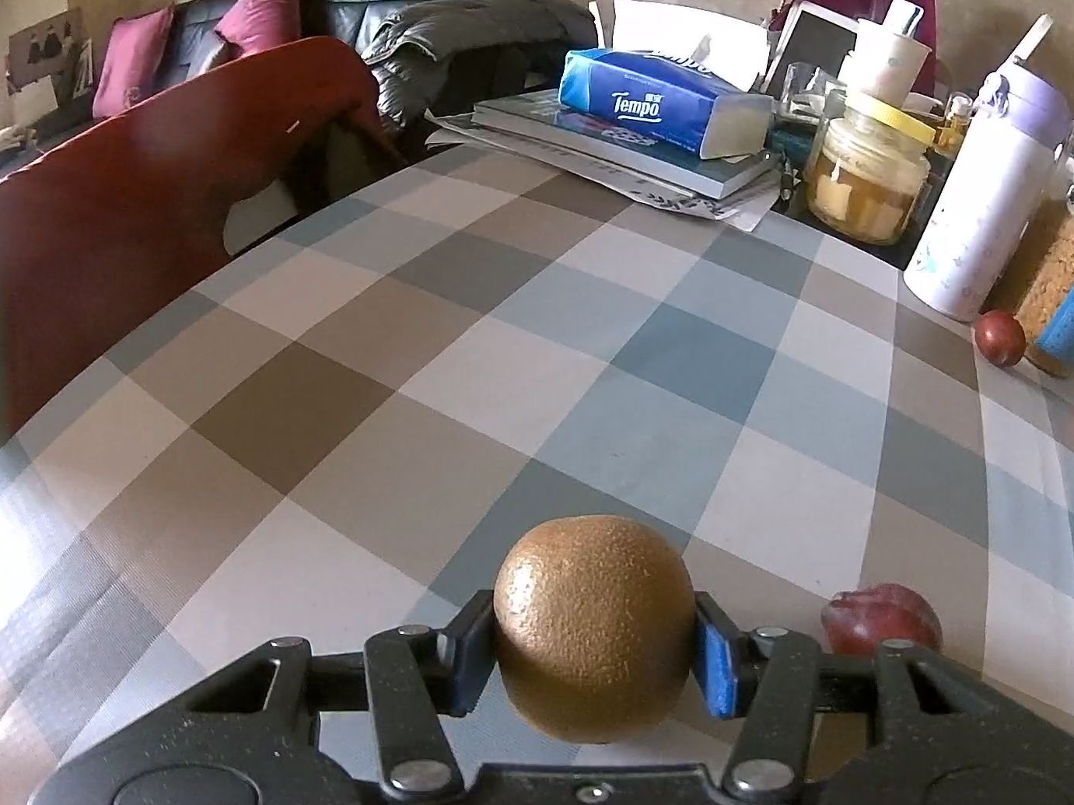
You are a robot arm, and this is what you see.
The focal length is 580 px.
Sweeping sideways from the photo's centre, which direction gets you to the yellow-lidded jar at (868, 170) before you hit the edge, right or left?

Right.

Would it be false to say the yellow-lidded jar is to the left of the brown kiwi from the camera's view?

Yes.

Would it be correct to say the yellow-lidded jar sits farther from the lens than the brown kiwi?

Yes.

